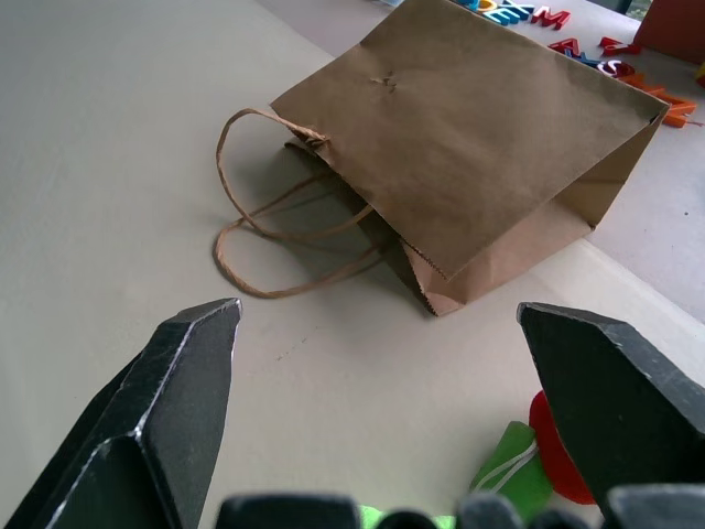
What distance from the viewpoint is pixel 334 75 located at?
1.001 ft

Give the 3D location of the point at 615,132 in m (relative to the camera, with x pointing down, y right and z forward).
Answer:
(-0.067, 0.137, 0.219)

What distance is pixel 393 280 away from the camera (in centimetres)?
25.6

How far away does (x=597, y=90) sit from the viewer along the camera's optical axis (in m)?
0.235

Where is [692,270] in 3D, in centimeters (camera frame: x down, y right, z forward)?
(0.4, 21.6, 26.9)

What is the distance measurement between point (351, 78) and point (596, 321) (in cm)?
26.3

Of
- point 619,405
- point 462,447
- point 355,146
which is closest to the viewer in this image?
point 619,405

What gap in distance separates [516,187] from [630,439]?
6.53 inches

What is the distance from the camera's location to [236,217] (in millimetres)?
286

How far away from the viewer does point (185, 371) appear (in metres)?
0.070

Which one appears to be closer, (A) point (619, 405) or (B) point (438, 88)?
(A) point (619, 405)

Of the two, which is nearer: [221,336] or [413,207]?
[221,336]

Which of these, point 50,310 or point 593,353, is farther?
point 50,310

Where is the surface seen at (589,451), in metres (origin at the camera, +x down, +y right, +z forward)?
(0.034, 0.044, 0.077)

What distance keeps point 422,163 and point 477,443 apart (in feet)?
0.477

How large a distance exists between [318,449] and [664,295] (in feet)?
0.718

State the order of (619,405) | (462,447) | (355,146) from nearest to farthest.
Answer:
(619,405) < (462,447) < (355,146)

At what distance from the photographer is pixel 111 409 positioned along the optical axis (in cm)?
6.1

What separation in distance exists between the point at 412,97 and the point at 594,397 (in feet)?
0.762

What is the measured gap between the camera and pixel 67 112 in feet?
1.188

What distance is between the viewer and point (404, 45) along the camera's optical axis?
0.987 feet

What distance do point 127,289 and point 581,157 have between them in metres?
0.254

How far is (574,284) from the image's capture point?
25.6cm
